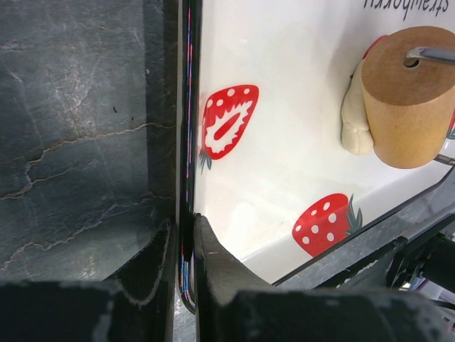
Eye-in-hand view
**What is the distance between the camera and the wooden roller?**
Around 6.5 inches.

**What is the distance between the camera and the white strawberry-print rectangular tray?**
Around 7.8 inches.

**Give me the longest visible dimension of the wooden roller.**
Around 3.1 inches.

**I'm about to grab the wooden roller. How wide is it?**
Around 1.9 inches.

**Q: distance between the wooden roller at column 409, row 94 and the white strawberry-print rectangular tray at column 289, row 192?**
Around 3.1 inches.

